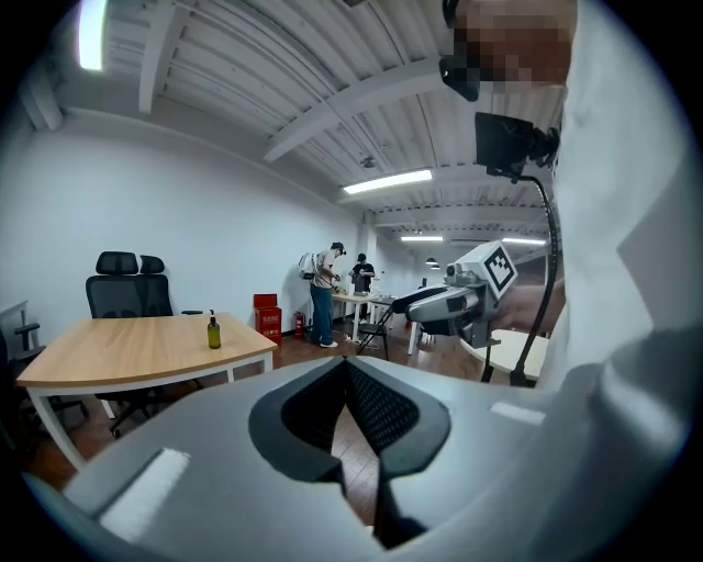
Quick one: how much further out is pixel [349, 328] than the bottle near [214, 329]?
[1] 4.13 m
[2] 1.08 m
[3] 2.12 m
3
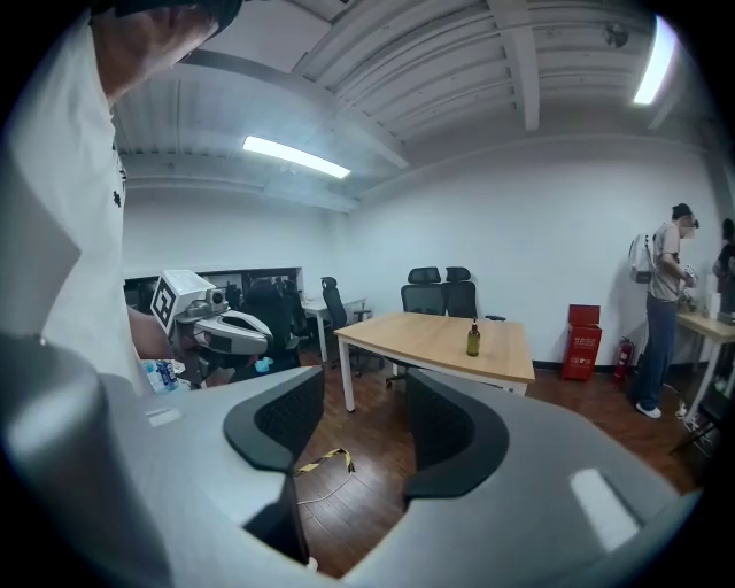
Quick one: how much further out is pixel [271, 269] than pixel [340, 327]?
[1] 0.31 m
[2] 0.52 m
2
